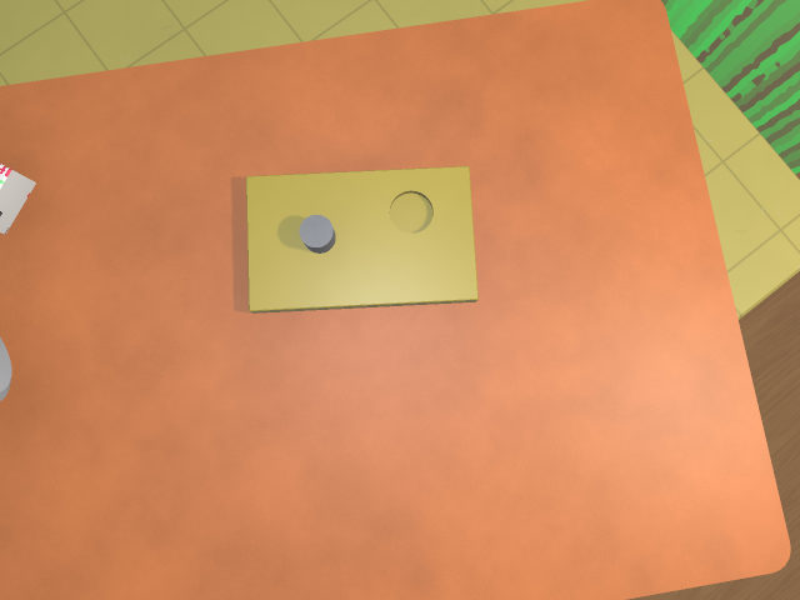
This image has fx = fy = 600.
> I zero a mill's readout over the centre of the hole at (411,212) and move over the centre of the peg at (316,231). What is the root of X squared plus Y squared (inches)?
Roughly 2 inches
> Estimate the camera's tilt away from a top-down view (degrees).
Roughly 7°
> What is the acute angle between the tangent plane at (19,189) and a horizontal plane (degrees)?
Roughly 90°
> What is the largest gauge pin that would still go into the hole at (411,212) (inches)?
Roughly 1 inch
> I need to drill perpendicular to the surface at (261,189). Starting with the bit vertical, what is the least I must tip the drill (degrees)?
Roughly 0°
